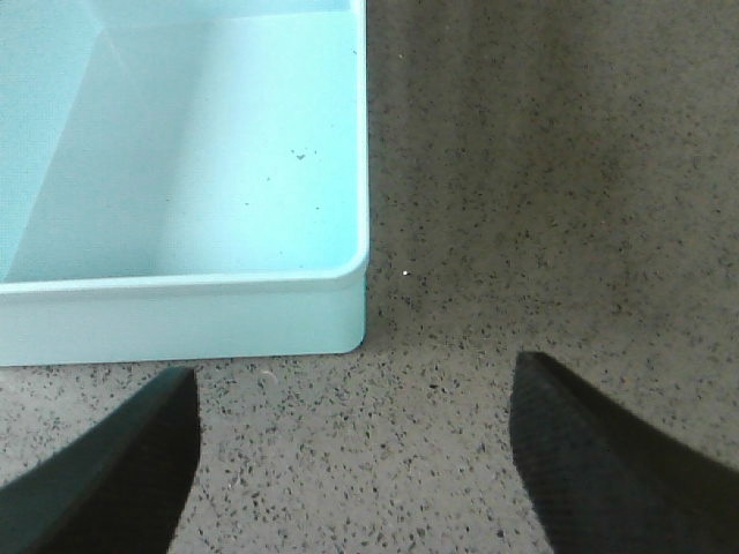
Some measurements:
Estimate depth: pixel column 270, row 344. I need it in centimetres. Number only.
28.8

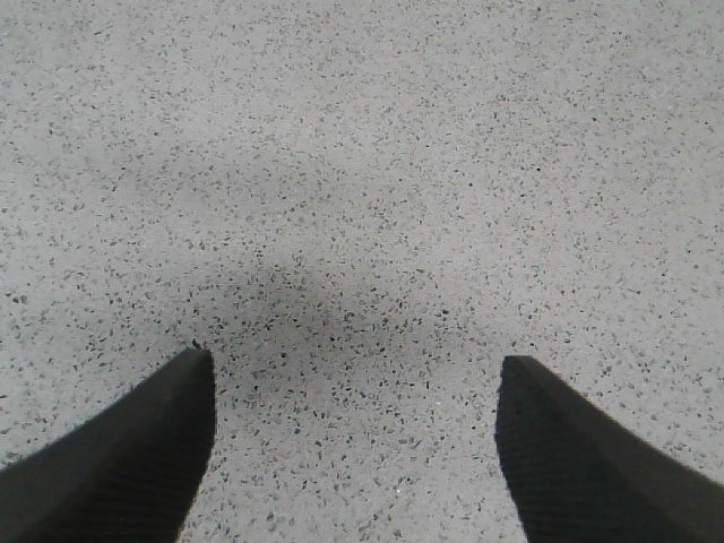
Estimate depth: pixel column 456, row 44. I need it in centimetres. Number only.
34.2

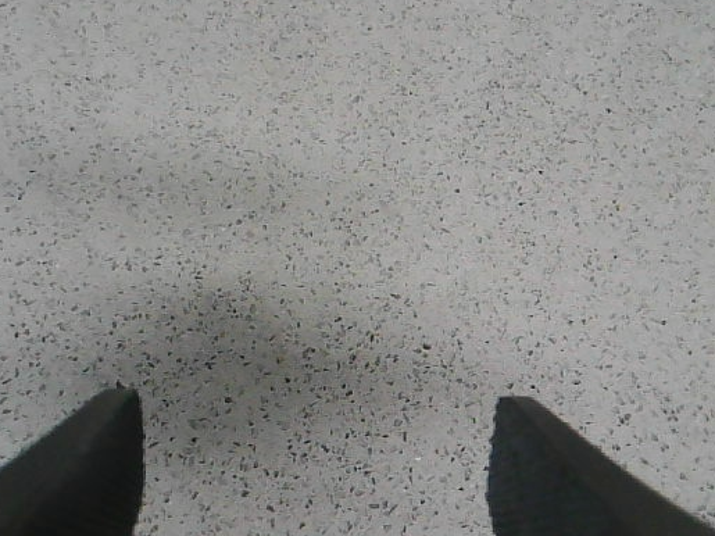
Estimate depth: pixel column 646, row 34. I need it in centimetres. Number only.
36.1

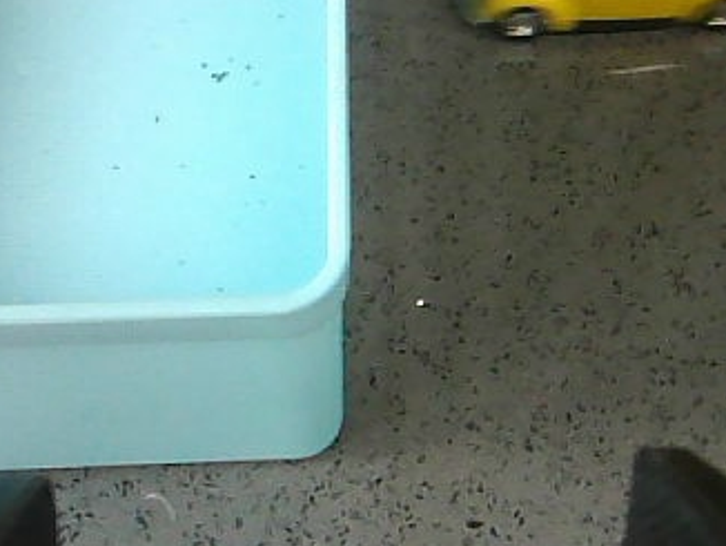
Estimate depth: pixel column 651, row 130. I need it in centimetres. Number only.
35.9

